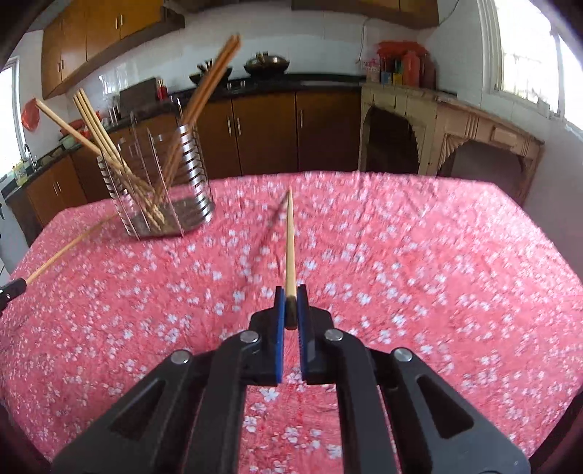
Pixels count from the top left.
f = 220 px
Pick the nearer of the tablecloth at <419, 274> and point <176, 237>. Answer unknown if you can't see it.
The tablecloth at <419, 274>

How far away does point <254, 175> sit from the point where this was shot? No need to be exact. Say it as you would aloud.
One hundred forty-four centimetres

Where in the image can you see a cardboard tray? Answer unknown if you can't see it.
unknown

